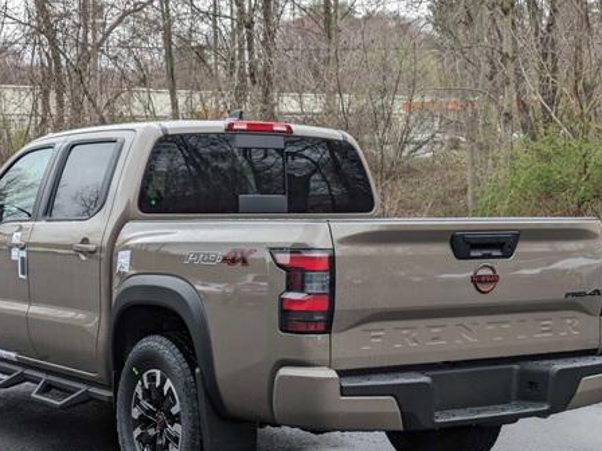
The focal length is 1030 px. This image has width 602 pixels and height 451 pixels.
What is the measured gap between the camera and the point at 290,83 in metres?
20.2

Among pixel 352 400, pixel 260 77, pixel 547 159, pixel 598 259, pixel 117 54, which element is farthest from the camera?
pixel 117 54

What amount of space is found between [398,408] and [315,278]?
25.3 inches

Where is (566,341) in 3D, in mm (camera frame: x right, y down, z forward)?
(1266, 555, 4949)

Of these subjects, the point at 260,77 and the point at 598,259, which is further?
the point at 260,77

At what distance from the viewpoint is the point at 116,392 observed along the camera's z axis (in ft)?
17.4

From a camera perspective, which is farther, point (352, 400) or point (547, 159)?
point (547, 159)

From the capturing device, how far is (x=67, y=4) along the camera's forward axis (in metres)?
24.3

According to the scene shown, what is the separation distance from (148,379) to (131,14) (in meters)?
20.5

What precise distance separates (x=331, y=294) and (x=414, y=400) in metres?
0.57

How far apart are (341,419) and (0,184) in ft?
11.3

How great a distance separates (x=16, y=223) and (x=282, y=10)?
16.7 m

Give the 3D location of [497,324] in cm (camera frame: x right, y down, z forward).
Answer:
(89, 45, 470)

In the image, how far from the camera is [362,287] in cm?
428

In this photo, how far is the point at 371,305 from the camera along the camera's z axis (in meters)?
4.30

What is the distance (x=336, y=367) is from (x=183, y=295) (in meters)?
0.85

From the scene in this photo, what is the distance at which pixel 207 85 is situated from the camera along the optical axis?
2387 cm

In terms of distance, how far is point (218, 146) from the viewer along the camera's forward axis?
19.2 ft

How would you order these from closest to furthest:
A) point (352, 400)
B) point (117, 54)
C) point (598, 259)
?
point (352, 400)
point (598, 259)
point (117, 54)

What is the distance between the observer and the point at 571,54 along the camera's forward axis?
16994 mm

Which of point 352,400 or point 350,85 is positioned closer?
point 352,400

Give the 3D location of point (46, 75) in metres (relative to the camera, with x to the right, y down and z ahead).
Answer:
(-6.13, -3.61, 24.72)

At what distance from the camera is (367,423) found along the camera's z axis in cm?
422
